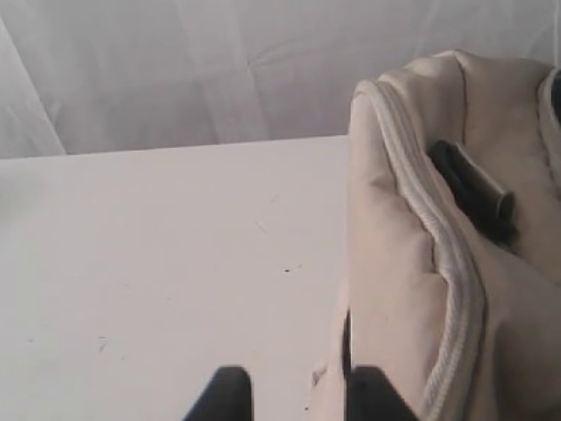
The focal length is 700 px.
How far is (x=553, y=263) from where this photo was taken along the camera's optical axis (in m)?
0.247

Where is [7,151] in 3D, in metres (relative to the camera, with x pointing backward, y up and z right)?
(-0.860, 0.071, -0.331)

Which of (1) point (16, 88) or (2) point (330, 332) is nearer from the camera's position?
(2) point (330, 332)

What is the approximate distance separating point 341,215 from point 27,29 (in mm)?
409

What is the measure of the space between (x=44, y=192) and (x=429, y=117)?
0.535m

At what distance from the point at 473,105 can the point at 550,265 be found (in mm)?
96

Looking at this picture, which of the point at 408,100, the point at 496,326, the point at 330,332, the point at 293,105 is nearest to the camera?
the point at 496,326

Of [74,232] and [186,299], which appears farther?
[74,232]

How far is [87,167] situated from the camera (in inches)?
30.05

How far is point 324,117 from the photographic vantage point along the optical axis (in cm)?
77.3

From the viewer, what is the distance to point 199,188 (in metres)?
0.682

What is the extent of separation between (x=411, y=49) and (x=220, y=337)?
37.8cm

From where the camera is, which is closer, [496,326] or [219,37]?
[496,326]

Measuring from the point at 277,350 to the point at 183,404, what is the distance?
1.261 feet

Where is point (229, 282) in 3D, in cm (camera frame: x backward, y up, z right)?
(-54.9, -5.7, -4.0)

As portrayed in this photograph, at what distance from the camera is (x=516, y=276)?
218 mm

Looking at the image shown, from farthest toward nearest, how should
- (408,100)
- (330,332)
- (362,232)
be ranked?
(330,332), (408,100), (362,232)

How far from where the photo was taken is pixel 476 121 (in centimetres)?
31.4

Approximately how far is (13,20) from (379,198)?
639mm

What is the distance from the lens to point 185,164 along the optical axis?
730 millimetres

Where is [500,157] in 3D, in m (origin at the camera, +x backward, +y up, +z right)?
(-0.295, 0.022, 0.093)

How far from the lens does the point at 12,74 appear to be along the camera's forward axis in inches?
31.32

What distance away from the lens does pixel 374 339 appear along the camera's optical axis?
0.215m
